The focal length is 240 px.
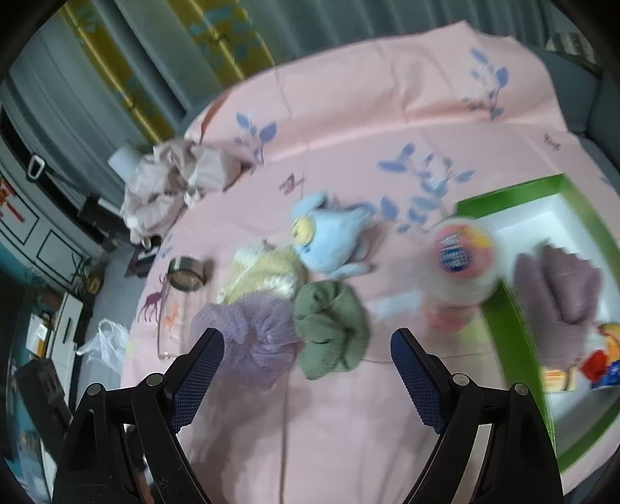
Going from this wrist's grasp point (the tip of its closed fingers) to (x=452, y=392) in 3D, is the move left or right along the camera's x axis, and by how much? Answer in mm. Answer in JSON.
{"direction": "right", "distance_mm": 48}

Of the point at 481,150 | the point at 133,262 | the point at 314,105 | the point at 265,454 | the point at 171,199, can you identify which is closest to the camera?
the point at 265,454

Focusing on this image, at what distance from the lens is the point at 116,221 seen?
0.97 metres

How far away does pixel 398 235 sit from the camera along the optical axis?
0.28m

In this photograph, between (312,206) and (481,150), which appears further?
(481,150)

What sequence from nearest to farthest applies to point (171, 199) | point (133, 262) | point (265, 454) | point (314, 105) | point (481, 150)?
1. point (265, 454)
2. point (481, 150)
3. point (314, 105)
4. point (171, 199)
5. point (133, 262)

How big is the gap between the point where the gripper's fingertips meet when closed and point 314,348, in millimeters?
84

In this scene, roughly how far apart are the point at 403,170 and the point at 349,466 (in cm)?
40.3

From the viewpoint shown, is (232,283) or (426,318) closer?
(426,318)

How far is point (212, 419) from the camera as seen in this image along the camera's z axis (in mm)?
238

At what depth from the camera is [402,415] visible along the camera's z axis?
177 millimetres

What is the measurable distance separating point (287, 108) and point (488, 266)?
0.51m

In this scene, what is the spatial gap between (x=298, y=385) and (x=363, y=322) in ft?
0.32

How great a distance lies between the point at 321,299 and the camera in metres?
0.23

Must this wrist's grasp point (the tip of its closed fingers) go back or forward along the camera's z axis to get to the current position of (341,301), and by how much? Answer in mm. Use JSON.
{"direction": "forward", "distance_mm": 114}

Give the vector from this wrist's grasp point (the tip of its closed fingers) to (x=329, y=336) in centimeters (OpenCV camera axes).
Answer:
(1.8, 2.6, 7.6)

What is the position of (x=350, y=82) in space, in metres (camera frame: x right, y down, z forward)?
(0.091, -0.389, 0.395)

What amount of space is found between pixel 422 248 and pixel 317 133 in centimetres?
37.4

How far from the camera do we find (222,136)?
1.675 ft

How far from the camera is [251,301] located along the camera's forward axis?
9.10 inches

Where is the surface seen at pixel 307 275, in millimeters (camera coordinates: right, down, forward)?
(-1, 13, 305)

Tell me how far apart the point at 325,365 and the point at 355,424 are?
7.0 cm

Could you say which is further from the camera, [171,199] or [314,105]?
[171,199]

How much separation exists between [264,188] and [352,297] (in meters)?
0.31

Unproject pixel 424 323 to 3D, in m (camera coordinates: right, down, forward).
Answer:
(0.119, 0.059, 0.217)

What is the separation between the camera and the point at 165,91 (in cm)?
65.4

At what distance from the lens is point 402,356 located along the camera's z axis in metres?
0.10
